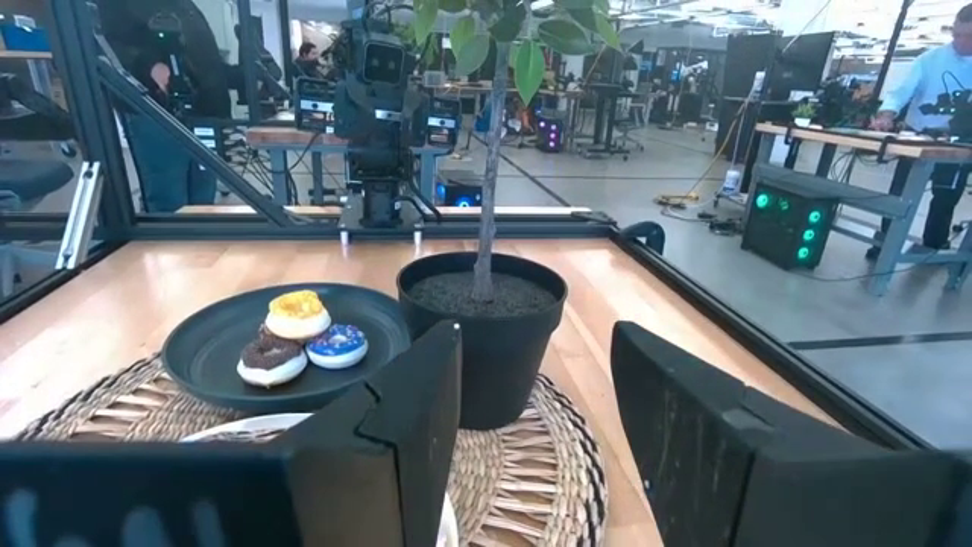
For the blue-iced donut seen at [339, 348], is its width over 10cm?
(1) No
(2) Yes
1

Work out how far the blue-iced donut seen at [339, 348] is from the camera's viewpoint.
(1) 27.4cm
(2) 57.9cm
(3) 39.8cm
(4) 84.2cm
3

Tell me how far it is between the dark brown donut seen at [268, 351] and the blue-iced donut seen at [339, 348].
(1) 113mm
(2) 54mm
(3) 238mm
2

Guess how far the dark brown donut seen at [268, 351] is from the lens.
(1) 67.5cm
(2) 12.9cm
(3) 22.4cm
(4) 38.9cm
4

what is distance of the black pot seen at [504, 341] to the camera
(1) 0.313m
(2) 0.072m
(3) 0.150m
1

